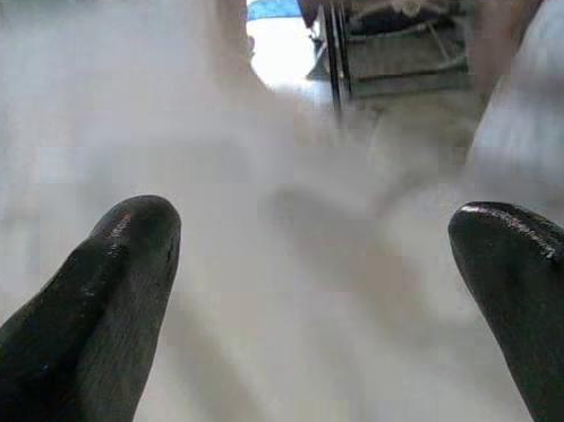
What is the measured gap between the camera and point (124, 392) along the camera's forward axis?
73mm

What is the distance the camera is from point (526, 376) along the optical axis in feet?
0.254

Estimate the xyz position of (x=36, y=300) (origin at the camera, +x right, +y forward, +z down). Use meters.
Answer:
(-0.035, 0.067, 0.013)

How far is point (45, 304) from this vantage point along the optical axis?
6.5 cm

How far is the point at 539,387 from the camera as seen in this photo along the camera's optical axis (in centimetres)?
7.3

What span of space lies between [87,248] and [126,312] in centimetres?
1.4

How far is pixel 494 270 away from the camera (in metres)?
0.087

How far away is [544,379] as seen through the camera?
2.83 inches

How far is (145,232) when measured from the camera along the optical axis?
0.283 ft

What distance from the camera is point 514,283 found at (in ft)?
0.263

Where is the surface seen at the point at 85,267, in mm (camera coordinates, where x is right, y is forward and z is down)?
(-30, 72, 9)

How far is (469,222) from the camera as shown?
98 millimetres

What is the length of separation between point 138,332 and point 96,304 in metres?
0.015

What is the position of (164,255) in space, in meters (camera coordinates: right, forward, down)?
(-0.023, 0.092, 0.009)
